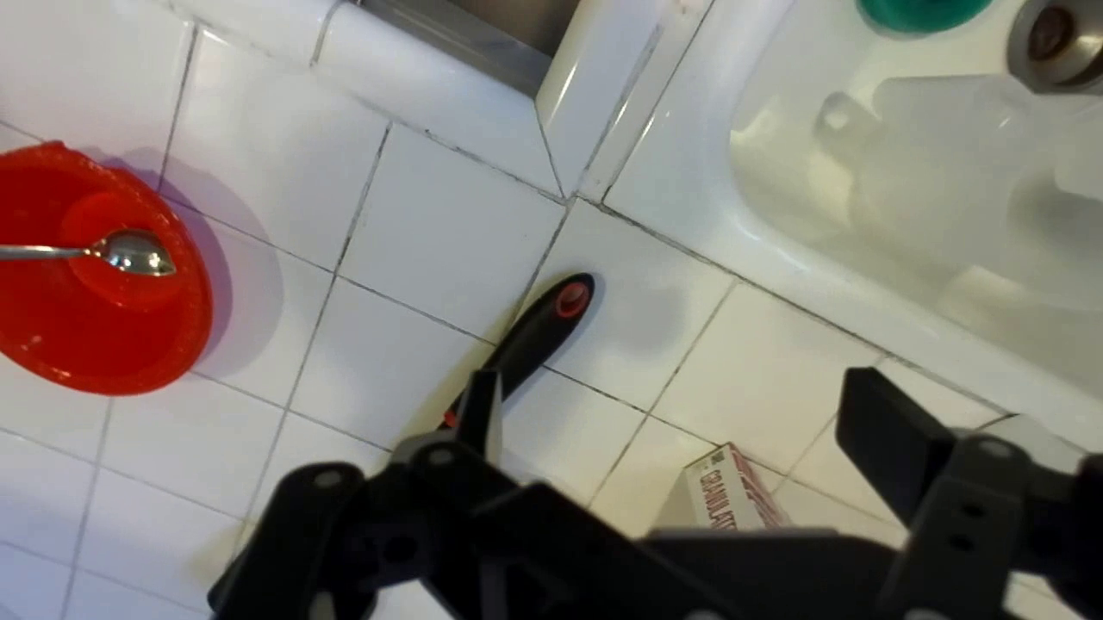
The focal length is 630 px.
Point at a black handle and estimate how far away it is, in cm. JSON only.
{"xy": [541, 330], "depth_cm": 38.2}
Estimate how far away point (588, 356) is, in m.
0.414
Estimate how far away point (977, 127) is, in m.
0.530
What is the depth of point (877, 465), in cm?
14.1
